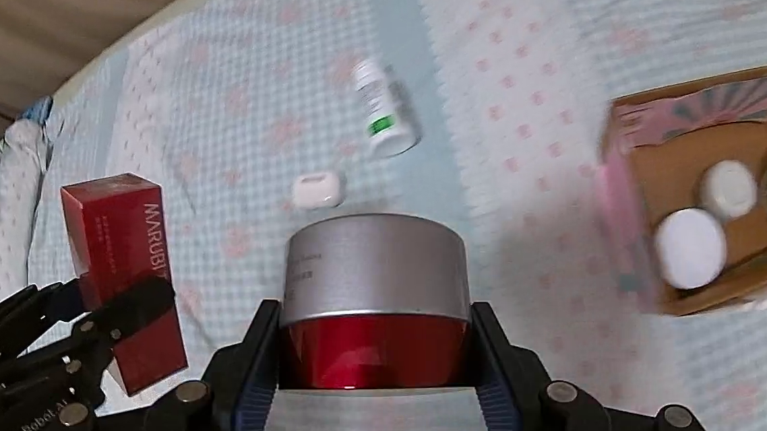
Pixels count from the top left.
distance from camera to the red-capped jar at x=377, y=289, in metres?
Estimated at 0.093 metres.
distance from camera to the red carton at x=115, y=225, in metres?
Estimated at 0.141 metres.
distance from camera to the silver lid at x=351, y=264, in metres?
Estimated at 0.096 metres.
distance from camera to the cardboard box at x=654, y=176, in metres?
Estimated at 0.319 metres.
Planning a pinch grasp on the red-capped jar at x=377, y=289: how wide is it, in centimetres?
About 4.7 centimetres.
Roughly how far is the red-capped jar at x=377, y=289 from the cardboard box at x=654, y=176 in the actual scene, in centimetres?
roughly 34.8 centimetres
